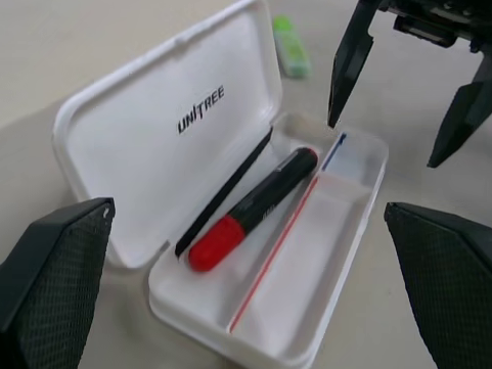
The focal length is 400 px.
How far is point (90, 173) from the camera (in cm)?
13.1
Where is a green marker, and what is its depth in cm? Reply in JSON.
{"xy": [291, 44], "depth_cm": 36.3}
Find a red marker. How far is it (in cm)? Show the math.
Pixel: (252, 209)
Edge pixels: (242, 198), (262, 220)
Apparent size = √((262 - 242)² + (220 - 198)²) = 30 px
Physical size ≈ 1.4 cm
Distance = focal length × physical size / apparent size = 400 × 1.4 / 30 = 18.7 cm
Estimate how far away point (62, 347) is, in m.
0.070
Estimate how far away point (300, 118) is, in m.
0.268
